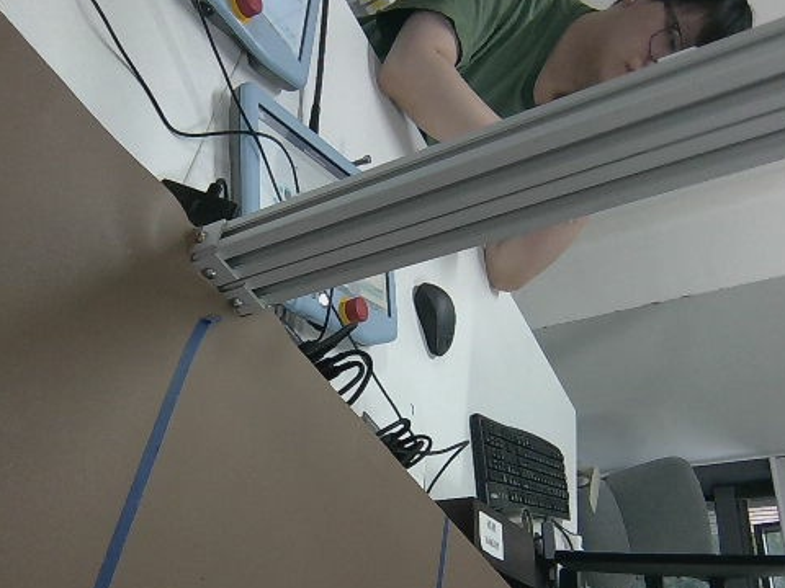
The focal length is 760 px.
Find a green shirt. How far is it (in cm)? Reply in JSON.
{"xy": [509, 26], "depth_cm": 124.4}
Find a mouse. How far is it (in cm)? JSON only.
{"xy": [435, 311], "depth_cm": 108.7}
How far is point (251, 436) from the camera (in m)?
0.549
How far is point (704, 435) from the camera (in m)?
2.662
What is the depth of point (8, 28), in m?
0.431
